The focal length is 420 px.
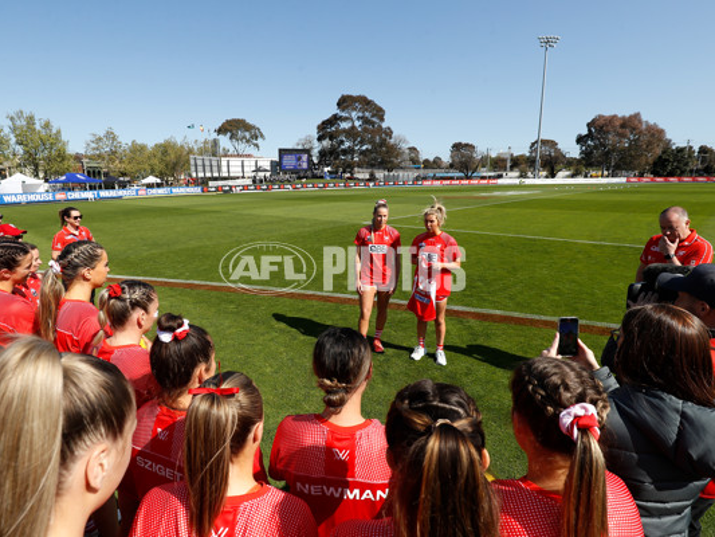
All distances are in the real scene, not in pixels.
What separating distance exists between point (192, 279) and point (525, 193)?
35.6 meters

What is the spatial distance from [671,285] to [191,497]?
347cm

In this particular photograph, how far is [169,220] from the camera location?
67.0 ft

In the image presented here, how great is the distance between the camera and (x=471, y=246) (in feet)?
44.8

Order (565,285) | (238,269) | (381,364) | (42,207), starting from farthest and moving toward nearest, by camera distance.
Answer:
(42,207)
(238,269)
(565,285)
(381,364)

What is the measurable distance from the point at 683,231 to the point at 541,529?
536 centimetres

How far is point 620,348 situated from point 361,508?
155 cm

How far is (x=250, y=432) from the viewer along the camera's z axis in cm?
171

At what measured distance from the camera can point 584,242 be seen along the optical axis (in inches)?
555

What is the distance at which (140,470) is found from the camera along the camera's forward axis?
2.31m

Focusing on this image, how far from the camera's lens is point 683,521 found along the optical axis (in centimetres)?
200

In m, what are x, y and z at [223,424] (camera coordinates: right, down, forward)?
(-0.51, 0.60, 1.57)

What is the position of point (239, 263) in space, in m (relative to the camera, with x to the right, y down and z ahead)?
(-3.24, -0.13, 11.33)

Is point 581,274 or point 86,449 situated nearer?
point 86,449

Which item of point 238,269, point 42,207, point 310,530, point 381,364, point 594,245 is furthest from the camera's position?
point 42,207

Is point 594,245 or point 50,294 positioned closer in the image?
point 50,294

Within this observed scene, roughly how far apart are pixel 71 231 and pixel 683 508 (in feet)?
27.4

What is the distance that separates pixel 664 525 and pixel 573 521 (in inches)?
38.5

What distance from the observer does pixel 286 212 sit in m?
24.0

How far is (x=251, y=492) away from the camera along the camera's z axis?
166cm

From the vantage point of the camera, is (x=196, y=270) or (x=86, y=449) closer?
(x=86, y=449)

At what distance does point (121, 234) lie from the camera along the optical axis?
54.2 ft

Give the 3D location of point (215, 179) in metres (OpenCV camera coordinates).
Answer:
(-26.20, -16.42, 75.97)
